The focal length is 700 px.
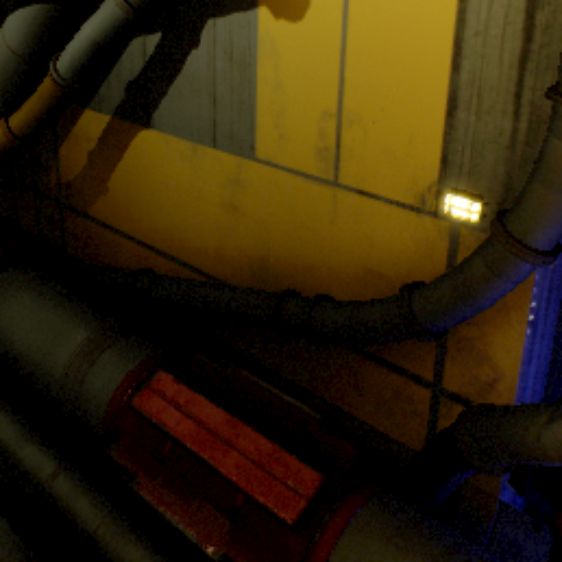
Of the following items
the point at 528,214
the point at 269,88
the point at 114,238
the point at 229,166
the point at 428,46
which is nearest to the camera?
the point at 528,214

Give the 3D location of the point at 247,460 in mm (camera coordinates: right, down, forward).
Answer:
(-202, 915, 3939)

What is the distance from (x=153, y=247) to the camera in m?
5.75

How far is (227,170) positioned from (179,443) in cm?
183

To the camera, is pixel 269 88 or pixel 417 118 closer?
pixel 417 118

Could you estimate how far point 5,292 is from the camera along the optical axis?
5.37m

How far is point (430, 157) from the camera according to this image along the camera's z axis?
3806 millimetres

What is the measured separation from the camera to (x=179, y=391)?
432cm

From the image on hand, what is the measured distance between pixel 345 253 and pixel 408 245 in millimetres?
464

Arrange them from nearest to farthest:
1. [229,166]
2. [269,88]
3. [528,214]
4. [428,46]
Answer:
[528,214], [428,46], [269,88], [229,166]

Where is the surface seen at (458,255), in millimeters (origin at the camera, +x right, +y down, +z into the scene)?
(938, -165, 3936)

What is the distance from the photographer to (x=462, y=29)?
11.2ft

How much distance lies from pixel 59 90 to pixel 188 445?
2.52 meters

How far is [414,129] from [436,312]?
968 mm

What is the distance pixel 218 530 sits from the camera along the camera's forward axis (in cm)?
390

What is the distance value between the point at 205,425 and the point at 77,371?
113cm

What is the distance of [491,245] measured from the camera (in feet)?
11.5

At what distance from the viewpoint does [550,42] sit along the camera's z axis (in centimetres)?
319

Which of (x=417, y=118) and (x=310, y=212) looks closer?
(x=417, y=118)

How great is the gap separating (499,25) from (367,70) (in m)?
0.78

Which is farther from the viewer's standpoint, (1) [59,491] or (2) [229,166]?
(2) [229,166]

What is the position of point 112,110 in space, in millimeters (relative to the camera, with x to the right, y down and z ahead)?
(-1393, -1407, 5474)

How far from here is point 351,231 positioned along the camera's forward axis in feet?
14.2
